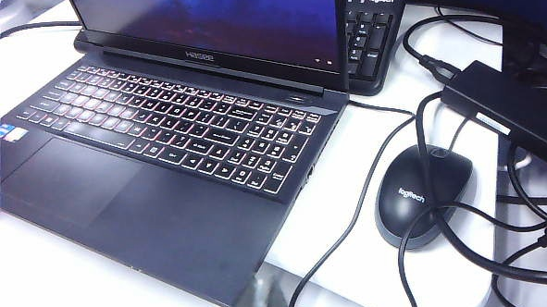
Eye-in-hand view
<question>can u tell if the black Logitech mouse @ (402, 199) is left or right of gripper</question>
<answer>right</answer>
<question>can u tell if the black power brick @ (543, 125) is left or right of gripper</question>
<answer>right</answer>
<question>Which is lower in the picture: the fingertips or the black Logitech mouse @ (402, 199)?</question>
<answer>the fingertips</answer>
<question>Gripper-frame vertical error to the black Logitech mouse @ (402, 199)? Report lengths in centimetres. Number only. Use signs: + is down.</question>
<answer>14.0</answer>
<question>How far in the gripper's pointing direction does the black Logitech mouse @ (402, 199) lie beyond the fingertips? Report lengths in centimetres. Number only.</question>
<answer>18.1</answer>
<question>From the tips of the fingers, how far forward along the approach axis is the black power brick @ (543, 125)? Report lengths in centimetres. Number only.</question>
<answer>27.1</answer>
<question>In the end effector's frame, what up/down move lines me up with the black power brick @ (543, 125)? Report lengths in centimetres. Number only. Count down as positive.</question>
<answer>12.9</answer>
